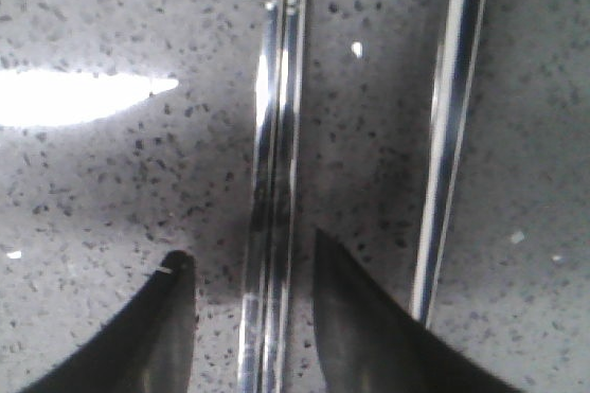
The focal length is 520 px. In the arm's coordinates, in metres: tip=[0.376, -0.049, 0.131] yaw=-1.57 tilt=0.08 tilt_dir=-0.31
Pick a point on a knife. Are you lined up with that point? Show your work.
Knife: pixel (449, 93)
Spot straight below the gripper: (258, 255)
Error right in the image ≈ 0.044 m
Error up in the image ≈ 0.040 m
Image right, in the arm's axes = (cos(yaw), sin(yaw)) = (cos(-1.57), sin(-1.57)) = (0.001, -1.000)
Image up, in the arm's axes = (-sin(yaw), cos(yaw)) = (1.000, 0.001)
Move = error right × image right + error up × image up = 0.044 × (0.001, -1.000) + 0.040 × (1.000, 0.001) = (0.040, -0.044) m
Goal = tip + move = (0.376, -0.049) + (0.040, -0.044) = (0.416, -0.093) m
Length of the move = √(0.040² + (-0.044)²) = 0.059 m
Lined up (within 0.02 m)? 0.059 ≥ 0.02, so no
